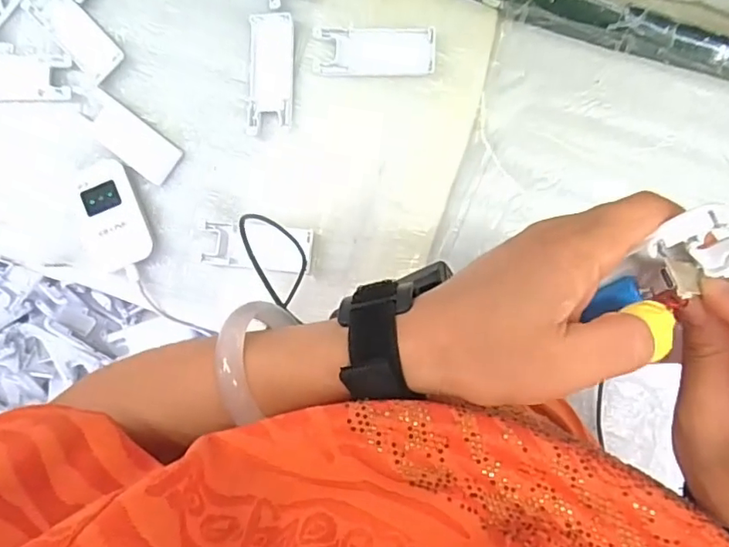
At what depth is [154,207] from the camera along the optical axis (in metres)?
0.518

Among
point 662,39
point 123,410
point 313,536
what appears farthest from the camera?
point 662,39

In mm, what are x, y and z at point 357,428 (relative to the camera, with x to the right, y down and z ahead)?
(-3, 60, 213)

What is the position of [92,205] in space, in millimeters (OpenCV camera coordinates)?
(-251, -63, 508)

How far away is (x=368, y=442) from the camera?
212 millimetres

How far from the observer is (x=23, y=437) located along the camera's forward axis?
8.21 inches

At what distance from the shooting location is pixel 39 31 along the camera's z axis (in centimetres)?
52.3

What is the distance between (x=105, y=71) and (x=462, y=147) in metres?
0.341

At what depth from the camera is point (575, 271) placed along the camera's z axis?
207 millimetres

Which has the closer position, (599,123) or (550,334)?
(550,334)

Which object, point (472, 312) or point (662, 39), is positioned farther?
point (662, 39)

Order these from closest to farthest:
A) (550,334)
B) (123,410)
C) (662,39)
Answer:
(550,334) → (123,410) → (662,39)

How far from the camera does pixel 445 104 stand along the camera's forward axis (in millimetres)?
489

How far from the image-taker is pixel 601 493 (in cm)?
21.1

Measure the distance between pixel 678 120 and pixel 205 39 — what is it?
42.8 cm

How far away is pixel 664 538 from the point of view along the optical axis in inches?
8.05

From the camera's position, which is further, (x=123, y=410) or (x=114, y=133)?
(x=114, y=133)

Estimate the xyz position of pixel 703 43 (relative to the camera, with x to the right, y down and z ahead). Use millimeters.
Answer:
(289, -196, 471)

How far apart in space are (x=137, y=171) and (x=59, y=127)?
0.281 ft

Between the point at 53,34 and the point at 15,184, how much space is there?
0.147m

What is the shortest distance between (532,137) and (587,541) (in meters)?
0.362

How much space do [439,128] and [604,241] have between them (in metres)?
0.305

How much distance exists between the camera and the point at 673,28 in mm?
475
